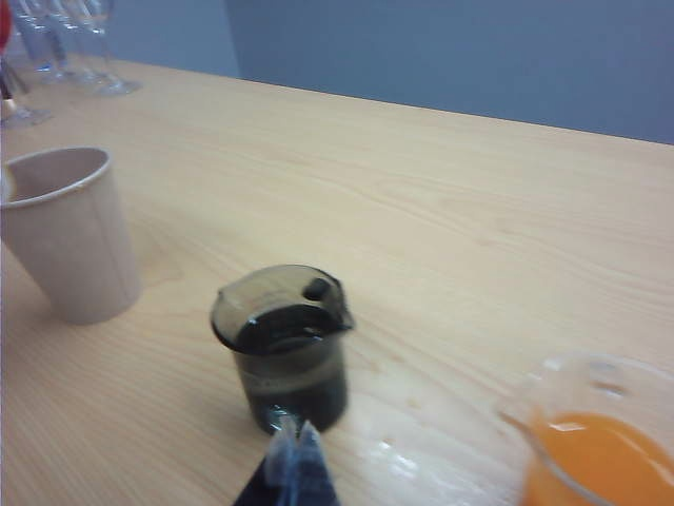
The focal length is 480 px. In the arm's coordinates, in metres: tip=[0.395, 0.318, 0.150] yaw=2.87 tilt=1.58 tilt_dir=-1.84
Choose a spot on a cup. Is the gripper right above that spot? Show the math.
Cup: pixel (64, 227)
Going straight down, the gripper lands: below the picture
Offset right in the picture ~ -0.148 m
Offset up in the picture ~ 0.163 m
Picture right, in the arm's axes = (cos(yaw), sin(yaw)) = (cos(2.87), sin(2.87)) = (-0.963, 0.268)
Picture up, in the arm's axes = (-sin(yaw), cos(yaw)) = (-0.268, -0.963)
Move = offset right * picture right + offset up * picture up = -0.148 * (-0.963, 0.268) + 0.163 * (-0.268, -0.963) = (0.099, -0.197) m
Goal = tip + move = (0.395, 0.318) + (0.099, -0.197) = (0.494, 0.121) m
Distance to move = sqrt(0.099**2 + (-0.197)**2) = 0.220 m
Lined up (within 0.02 m)? 0.220 >= 0.02, so no
